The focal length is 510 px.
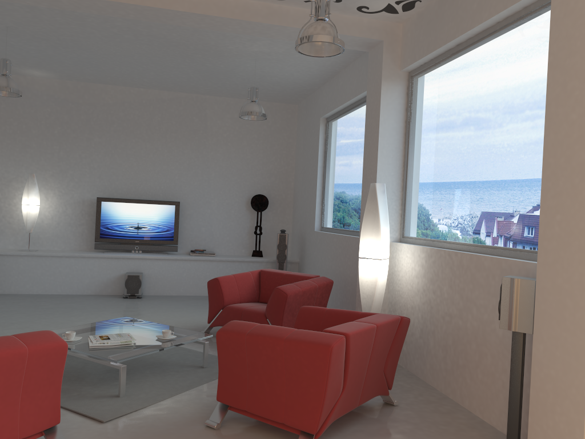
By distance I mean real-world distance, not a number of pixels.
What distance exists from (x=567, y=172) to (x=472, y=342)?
5.37 feet

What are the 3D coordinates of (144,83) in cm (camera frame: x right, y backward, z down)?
(-248, -846, -227)

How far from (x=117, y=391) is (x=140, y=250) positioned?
497 cm

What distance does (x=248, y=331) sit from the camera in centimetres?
329

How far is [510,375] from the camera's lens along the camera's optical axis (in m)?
3.15

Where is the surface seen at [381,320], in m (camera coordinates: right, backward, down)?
(0.61, -3.47, 0.69)

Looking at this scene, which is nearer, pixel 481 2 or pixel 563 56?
pixel 563 56

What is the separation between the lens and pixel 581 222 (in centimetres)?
267

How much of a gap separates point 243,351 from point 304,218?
18.0 ft

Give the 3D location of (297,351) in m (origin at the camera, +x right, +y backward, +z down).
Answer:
(0.03, -3.02, 0.79)

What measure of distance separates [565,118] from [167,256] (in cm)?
671

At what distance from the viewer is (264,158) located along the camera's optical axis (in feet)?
30.7

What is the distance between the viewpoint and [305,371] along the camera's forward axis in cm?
301

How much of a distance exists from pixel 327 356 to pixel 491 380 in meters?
1.49

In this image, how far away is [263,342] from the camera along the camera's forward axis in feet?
10.4

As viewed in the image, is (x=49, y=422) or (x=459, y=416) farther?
(x=459, y=416)

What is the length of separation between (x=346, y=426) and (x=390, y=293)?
2047mm

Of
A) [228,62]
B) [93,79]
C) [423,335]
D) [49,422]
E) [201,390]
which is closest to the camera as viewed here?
[49,422]

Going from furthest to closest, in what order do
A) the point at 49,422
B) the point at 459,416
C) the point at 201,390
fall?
the point at 201,390, the point at 459,416, the point at 49,422

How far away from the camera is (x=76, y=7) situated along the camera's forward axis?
4812mm

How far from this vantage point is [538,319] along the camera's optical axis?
2.95m

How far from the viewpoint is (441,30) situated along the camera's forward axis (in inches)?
179

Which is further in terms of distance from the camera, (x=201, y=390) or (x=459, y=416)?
(x=201, y=390)
